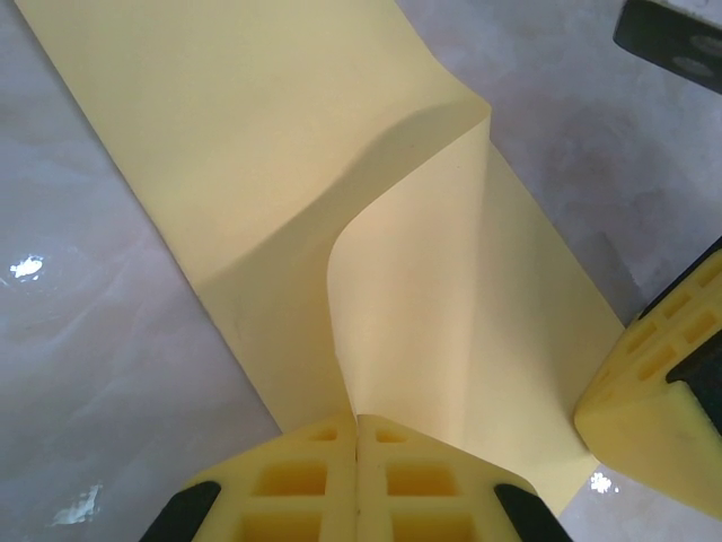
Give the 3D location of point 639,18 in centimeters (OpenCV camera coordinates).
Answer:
(6.1, -5.5, 9.4)

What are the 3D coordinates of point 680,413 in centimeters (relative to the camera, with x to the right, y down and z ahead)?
(5.9, 2.5, 8.0)

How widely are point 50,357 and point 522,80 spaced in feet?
0.499

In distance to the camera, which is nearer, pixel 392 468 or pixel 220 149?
pixel 392 468

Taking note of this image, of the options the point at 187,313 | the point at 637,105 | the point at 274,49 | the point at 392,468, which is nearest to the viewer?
the point at 392,468

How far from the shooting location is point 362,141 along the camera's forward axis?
118 millimetres

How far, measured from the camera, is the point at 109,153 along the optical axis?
0.320ft

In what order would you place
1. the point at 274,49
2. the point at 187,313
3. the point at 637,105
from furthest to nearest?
the point at 637,105, the point at 274,49, the point at 187,313

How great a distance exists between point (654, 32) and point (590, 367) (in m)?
0.085

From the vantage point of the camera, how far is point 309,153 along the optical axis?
113 millimetres

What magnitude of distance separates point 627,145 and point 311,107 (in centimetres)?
11.4

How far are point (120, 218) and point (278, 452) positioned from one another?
60 mm

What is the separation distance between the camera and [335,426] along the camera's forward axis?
0.276 ft

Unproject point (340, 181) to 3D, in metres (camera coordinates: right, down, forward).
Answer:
(-0.003, -0.024, 0.114)

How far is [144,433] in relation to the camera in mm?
88

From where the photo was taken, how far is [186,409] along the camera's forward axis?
0.299 ft

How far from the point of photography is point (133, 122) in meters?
0.101

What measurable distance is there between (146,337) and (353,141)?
7.0 cm

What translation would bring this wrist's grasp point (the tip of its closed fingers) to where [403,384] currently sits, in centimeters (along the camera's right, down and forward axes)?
(1.1, -0.8, 1.2)

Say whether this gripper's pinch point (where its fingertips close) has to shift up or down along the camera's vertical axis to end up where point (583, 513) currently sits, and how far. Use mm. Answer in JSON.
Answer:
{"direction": "down", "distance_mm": 28}

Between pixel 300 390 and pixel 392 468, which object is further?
pixel 300 390

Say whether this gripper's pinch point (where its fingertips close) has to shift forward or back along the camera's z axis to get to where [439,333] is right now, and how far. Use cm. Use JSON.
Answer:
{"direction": "forward", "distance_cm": 1.8}

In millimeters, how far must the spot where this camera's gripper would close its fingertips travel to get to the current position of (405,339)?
27

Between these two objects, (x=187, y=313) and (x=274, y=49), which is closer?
(x=187, y=313)

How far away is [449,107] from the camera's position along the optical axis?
13.2 cm

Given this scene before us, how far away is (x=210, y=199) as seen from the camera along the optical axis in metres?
0.103

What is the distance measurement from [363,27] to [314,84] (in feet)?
0.088
